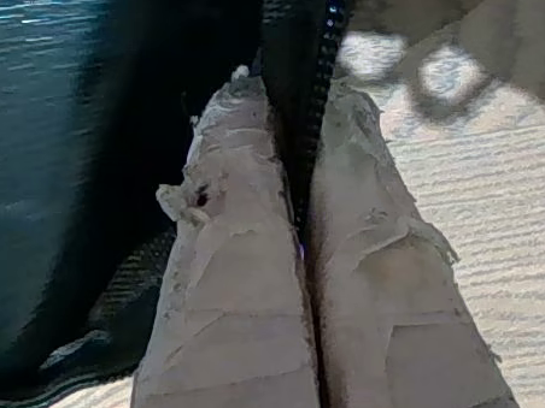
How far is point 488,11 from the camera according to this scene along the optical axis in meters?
0.247

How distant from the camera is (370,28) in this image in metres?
0.254

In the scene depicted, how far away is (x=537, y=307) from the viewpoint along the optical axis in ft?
1.032

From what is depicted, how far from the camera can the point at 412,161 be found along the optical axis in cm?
28.1

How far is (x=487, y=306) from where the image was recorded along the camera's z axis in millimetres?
316

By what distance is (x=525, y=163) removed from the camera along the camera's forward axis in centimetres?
27.8

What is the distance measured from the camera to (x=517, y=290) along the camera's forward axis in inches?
12.23

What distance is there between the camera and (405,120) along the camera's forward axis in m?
0.273
